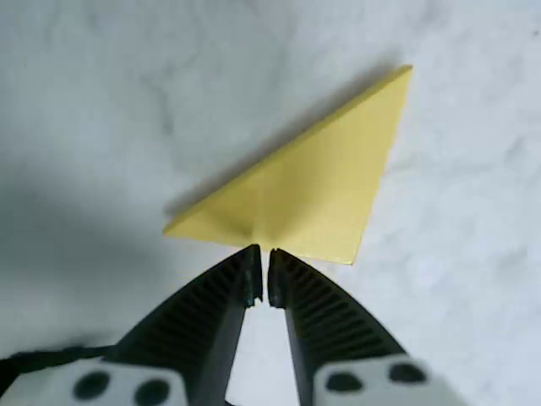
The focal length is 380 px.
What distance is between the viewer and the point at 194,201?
0.134 m

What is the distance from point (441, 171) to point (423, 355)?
0.080m

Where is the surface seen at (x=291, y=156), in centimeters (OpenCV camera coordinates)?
(0.4, -1.5, 12.1)

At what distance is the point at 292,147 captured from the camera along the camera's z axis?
4.78 inches

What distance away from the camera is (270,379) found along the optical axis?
0.164 m

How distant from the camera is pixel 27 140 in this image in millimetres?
126

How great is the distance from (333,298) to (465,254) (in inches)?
2.66

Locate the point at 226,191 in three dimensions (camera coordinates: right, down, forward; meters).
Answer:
(-0.017, -0.004, 0.127)

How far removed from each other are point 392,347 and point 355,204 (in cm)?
5.6

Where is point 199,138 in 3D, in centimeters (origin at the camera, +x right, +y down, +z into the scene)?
(-2.6, -2.1, 12.5)

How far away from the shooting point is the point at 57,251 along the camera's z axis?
0.141m

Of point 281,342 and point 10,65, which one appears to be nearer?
point 10,65

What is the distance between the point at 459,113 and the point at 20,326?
18.3cm

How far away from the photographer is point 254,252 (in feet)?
0.402

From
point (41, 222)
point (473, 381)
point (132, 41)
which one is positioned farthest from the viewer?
point (473, 381)

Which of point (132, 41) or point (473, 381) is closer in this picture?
point (132, 41)

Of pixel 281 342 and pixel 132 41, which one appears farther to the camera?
pixel 281 342

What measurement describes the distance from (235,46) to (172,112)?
0.029 metres

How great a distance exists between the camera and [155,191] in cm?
13.2

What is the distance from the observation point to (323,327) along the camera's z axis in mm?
91

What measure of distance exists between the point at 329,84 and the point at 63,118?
0.085 metres

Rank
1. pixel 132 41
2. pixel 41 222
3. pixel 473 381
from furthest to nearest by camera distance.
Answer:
pixel 473 381, pixel 41 222, pixel 132 41

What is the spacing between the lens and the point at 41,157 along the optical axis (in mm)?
128
